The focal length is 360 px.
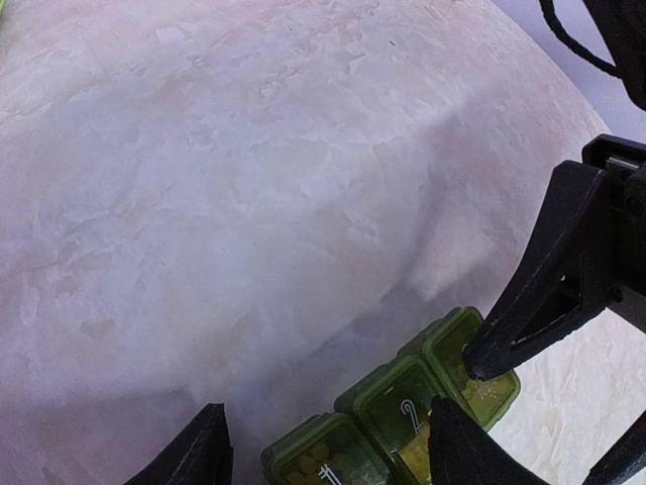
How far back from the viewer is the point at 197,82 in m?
0.145

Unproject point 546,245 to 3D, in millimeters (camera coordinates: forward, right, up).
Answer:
(90, 65, -1)

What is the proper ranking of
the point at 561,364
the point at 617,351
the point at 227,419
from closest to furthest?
1. the point at 227,419
2. the point at 561,364
3. the point at 617,351

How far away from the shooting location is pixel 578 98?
31.3 cm

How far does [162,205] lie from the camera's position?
0.119 m

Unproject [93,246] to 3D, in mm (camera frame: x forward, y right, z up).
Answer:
(105, -79, -1)

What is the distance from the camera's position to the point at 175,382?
0.324 feet

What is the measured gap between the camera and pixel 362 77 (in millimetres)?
181

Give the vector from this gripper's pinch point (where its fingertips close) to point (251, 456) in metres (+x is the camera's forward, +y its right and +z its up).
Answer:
(0.003, -0.024, -0.016)

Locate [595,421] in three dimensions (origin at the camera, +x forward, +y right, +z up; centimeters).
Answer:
(14.8, 15.8, -10.4)

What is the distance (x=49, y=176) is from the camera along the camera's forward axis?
10.7 cm

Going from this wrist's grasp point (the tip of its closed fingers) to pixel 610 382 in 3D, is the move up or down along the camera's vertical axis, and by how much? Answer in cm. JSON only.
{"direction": "down", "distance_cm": 3.8}

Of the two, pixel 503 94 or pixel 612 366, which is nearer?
pixel 612 366

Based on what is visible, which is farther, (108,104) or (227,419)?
(108,104)

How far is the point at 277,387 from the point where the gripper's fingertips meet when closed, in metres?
0.022

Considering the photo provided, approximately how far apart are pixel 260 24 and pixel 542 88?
265mm

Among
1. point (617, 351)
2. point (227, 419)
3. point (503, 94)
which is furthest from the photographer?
point (503, 94)

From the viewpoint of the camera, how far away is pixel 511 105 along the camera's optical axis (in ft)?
0.757

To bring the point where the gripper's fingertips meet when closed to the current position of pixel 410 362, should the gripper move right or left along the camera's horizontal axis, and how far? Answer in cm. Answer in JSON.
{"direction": "right", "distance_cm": 2.5}

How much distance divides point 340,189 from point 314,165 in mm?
15

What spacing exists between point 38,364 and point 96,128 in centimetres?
9.3

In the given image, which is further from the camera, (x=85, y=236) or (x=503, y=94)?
(x=503, y=94)

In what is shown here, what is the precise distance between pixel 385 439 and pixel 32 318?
117mm

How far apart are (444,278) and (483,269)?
2.6 centimetres

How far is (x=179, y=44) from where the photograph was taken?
0.494 ft

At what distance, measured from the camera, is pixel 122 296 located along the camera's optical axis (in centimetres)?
10.3

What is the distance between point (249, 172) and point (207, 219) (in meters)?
0.026
